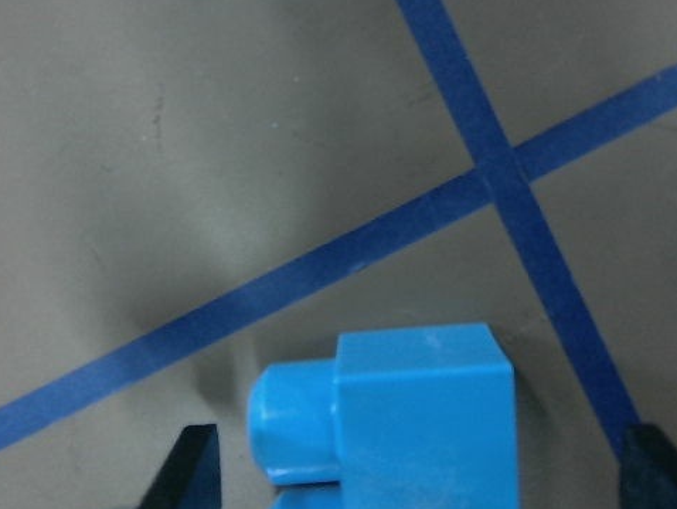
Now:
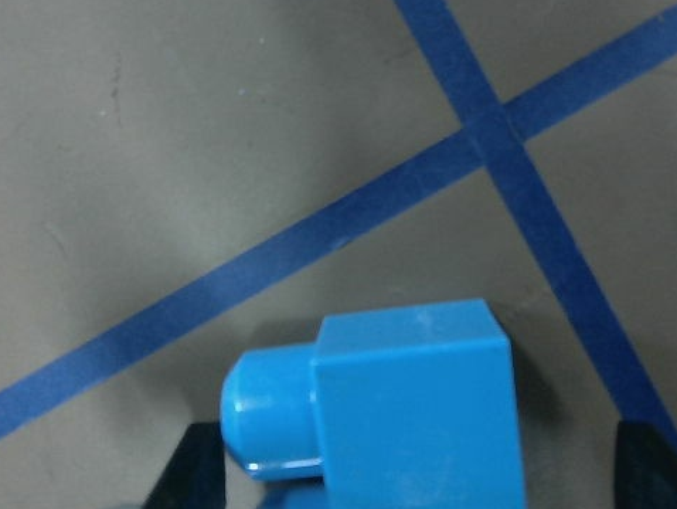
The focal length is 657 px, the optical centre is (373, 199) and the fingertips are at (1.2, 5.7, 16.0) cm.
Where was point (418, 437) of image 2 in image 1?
[427, 450]
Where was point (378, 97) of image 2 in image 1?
[401, 135]
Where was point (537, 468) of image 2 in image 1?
[526, 479]
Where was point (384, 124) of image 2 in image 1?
[404, 160]
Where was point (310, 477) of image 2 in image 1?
[328, 482]
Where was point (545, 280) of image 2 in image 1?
[543, 307]
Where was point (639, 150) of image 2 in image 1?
[633, 195]
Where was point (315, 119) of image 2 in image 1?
[341, 153]
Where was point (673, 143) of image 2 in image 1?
[664, 190]
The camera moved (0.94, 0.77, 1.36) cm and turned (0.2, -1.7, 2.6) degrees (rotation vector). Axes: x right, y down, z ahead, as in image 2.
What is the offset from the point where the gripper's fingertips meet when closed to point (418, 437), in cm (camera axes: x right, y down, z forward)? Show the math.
Same point in image 1: (427, 450)
Lens distortion: small
Without the rotation = (427, 450) rotated by (-0.2, 1.7, -2.6) degrees = (458, 450)
Shift in x = 458 - 418 = 40 px
Pixels from centre = 458 - 373 = 85 px
Depth = (focal length · move right - pixels from centre · move ahead) / shift = (657 · 0.94 - 85 · 1.36) / 40 = (617.58 - 115.6) / 40 = 501.98 / 40 = 12.5 cm
Right of the camera = (x - centre x) · depth / focal length = (418 - 373) · 12.5 / 657 = 0.9 cm
Down from the camera = (y - centre y) · depth / focal length = (437 - 199) · 12.5 / 657 = 4.5 cm
Offset = (right, down, depth) - fingertips = (0.9, 4.5, 12.5) - (1.2, 5.7, 16.0) = (-0.3, -1.2, -3.5) cm
Would closing now pinch that exact spot? maybe
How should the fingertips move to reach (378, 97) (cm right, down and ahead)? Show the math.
Same point in image 1: (401, 135)
Lens distortion: small
Without the rotation = (401, 135) rotated by (-0.2, 1.7, -2.6) degrees = (418, 136)
Shift in x = 418 - 378 = 40 px
Pixels from centre = 418 - 373 = 45 px
Depth = (focal length · move right - pixels from centre · move ahead) / shift = (657 · 0.94 - 45 · 1.36) / 40 = (617.58 - 61.2) / 40 = 556.38 / 40 = 13.9 cm
Right of the camera = (x - centre x) · depth / focal length = (378 - 373) · 13.9 / 657 = 0.1 cm
Down from the camera = (y - centre y) · depth / focal length = (97 - 199) · 13.9 / 657 = -2.2 cm
Offset = (right, down, depth) - fingertips = (0.1, -2.2, 13.9) - (1.2, 5.7, 16.0) = (-1.1, -7.9, -2.1) cm
Would closing now pinch that exact spot? no
